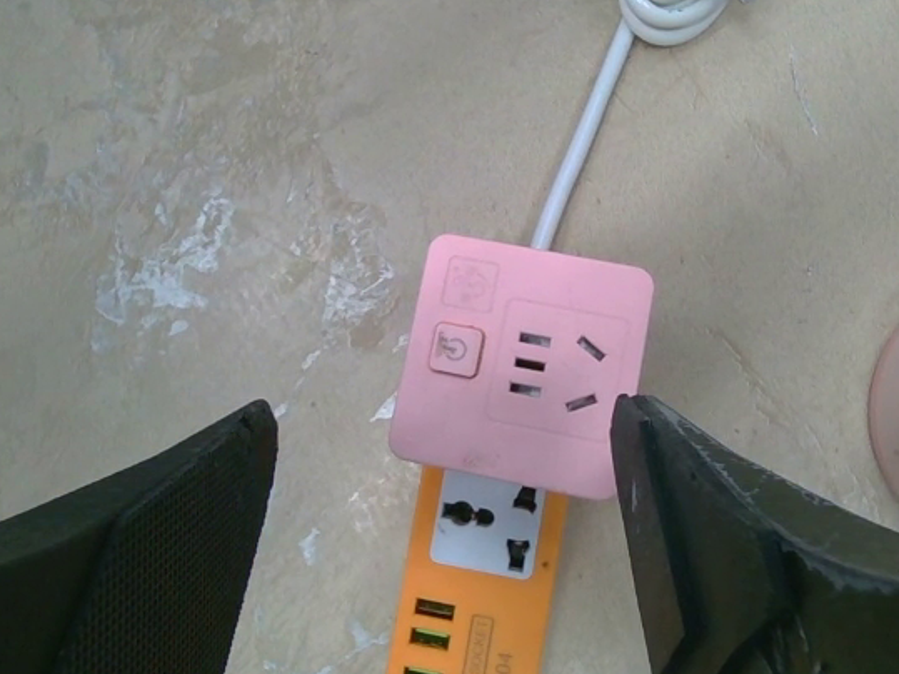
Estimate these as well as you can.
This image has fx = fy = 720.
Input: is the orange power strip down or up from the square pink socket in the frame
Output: down
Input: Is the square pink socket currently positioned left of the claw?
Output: No.
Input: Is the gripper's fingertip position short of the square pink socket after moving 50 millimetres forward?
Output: No.
